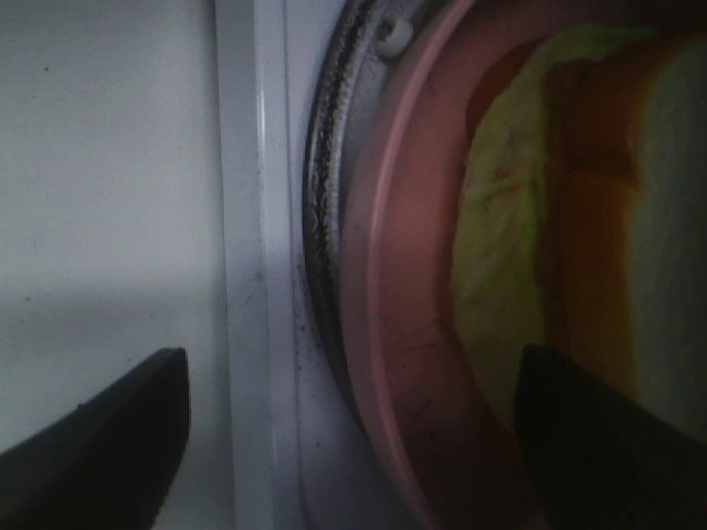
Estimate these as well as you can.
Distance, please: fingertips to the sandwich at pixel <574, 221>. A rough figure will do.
3 inches

